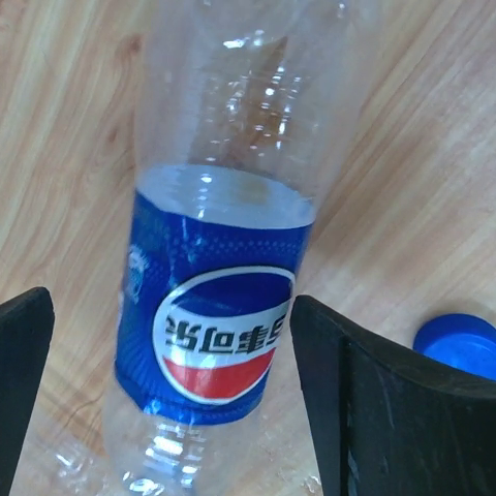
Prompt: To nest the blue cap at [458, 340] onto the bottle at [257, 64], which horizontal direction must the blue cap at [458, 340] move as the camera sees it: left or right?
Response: Left

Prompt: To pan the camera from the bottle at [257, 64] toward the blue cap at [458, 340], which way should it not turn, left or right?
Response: Left

